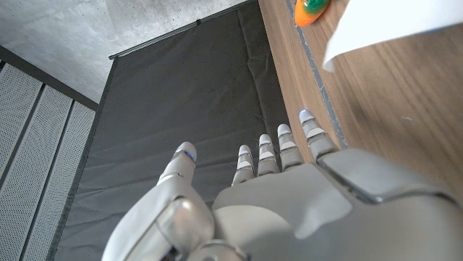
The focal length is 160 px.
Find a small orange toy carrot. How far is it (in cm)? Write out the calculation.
Location: (309, 10)
Endpoints: (294, 13), (321, 13)
Size in the image = 321 - 294 = 27 px
Physical size ≈ 3.6 cm
Depth = focal length × physical size / size in the image = 160 × 3.6 / 27 = 21.3 cm
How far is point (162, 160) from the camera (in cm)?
54.4
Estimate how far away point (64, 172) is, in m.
0.969
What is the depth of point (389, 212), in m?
0.048
